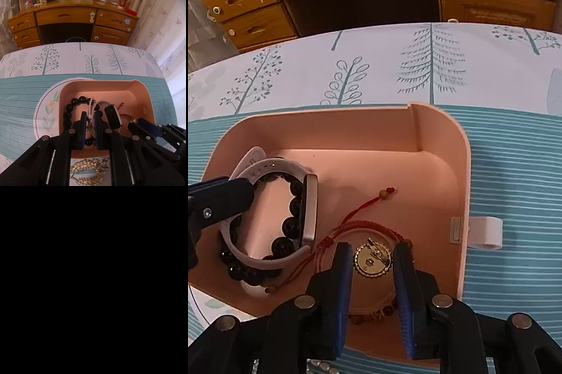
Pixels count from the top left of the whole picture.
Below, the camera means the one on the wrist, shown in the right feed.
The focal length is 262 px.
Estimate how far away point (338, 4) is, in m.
0.671
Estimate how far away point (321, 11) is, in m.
0.705
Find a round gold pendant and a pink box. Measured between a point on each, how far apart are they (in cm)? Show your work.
Round gold pendant: at (373, 259), depth: about 15.7 cm
Pink box: at (445, 135), depth: about 14.8 cm
Difference across the image: about 8.6 cm
Depth difference = 15.7 - 14.8 = 0.9 cm
Total distance = sqrt(difference across the image^2 + depth difference^2) = sqrt(8.6^2 + 0.9^2) = 8.6 cm
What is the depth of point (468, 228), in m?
0.107
